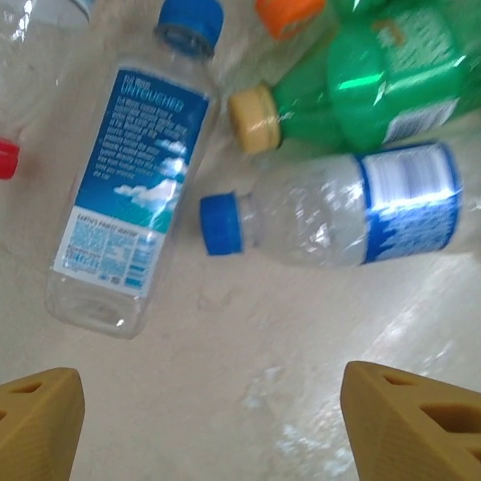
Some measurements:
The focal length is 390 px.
**Question:** Taking x to grow rightward, would the offset dx = x_object - x_centre for the green bottle at (408, 65) be negative or positive?
**Answer:** positive

**Question:** Drag the green bottle at (408, 65) horizontally toward the nearest side edge of the frame. Which of its sides is at the back, right or left?
**Answer:** left

**Question:** If a robot that mixes up left and right were told to grab the one on the right in this view, which of the blue-labelled bottle at (161, 95) or the blue label at (411, 182) would it grab?
**Answer:** the blue-labelled bottle

**Question:** If something struck the blue label at (411, 182) on its right as seen in the photo, would the blue label at (411, 182) move toward the edge or the middle of the frame?
**Answer:** the middle

